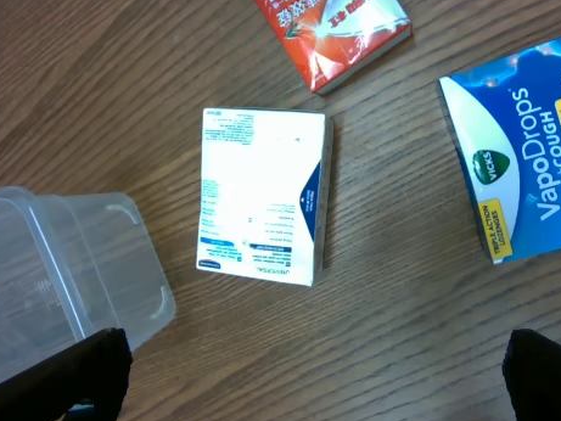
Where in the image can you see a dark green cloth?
no dark green cloth in view
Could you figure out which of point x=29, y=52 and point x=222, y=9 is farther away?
point x=29, y=52
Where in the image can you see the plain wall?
no plain wall in view
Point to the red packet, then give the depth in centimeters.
x=334, y=26, 23.0cm
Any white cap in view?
no
